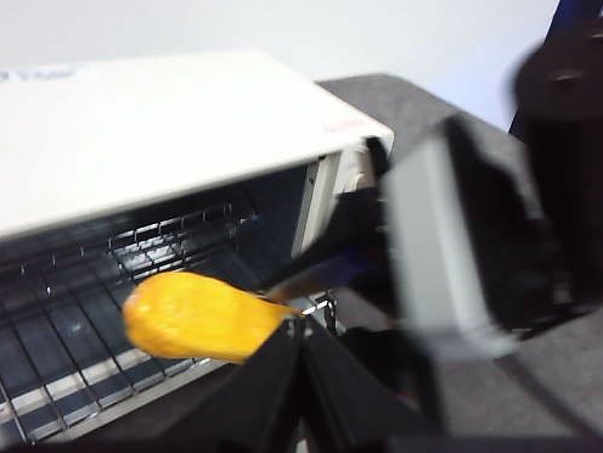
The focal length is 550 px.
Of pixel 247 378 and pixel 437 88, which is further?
pixel 437 88

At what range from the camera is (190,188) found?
34.8cm

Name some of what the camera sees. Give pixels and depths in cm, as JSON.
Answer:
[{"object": "corn", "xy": [195, 316], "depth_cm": 20.4}, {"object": "oven", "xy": [122, 124], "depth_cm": 39.2}]

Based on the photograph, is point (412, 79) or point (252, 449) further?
point (412, 79)

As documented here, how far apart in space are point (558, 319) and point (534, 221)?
3.9 cm

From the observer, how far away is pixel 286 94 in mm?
481

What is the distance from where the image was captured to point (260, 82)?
1.628 feet

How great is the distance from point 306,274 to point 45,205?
16.4 centimetres

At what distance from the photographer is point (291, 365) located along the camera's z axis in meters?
0.104

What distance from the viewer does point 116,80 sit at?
17.71 inches

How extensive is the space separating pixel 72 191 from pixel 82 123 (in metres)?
0.085

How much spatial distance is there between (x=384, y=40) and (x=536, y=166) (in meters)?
1.023

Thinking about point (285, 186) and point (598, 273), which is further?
point (285, 186)

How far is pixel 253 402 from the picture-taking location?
0.293 ft

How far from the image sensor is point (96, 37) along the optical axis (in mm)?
748

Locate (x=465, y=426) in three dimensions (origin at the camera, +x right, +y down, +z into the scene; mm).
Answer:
(140, 171, 477)

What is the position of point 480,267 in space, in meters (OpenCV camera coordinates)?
(0.054, 0.012, 0.168)

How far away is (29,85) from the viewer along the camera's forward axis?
420 millimetres
